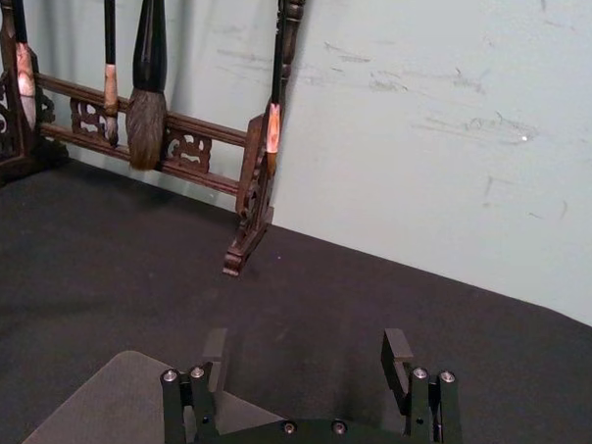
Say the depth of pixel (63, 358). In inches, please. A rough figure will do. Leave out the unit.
9
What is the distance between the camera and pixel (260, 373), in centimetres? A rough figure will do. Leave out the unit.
24
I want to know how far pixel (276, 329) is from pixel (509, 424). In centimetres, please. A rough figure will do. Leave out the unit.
16
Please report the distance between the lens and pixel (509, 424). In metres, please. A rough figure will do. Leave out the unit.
0.25
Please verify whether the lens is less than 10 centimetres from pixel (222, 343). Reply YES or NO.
NO
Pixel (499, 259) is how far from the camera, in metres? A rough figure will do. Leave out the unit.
0.36
